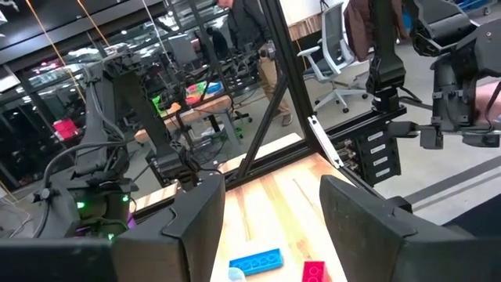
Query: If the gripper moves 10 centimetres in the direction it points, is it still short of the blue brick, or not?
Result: Yes
